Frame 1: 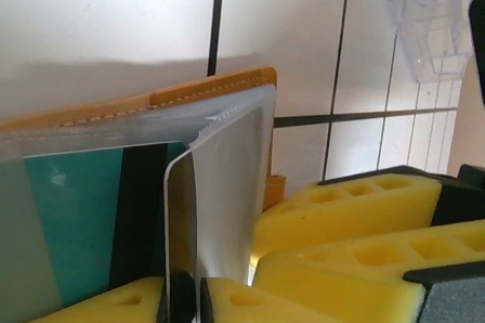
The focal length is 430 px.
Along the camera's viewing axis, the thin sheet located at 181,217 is 84 millimeters out.
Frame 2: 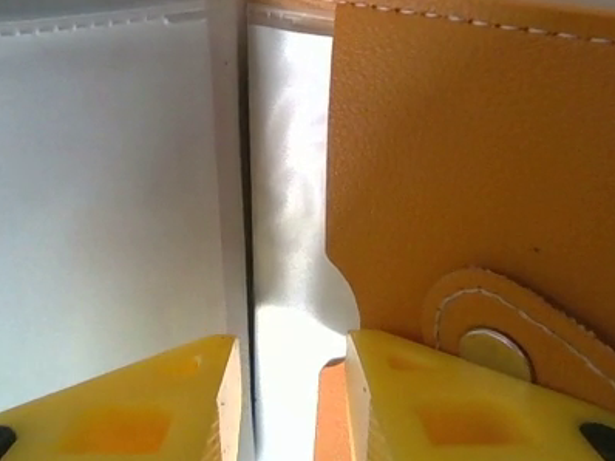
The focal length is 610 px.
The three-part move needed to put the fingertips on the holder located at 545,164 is 27 millimeters to the right, 40 millimeters up and 10 millimeters back.
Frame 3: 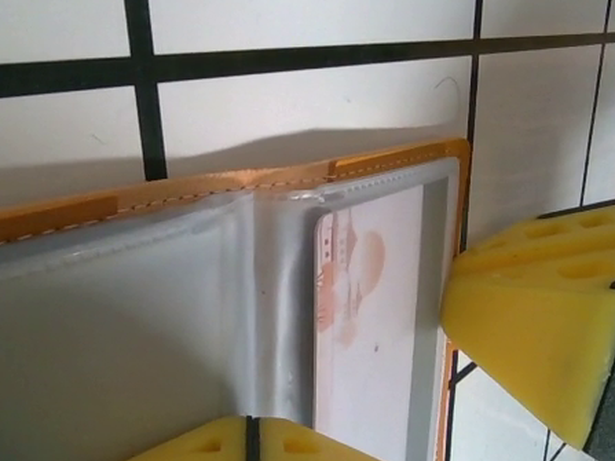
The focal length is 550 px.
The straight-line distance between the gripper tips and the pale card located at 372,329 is 35 millimeters.
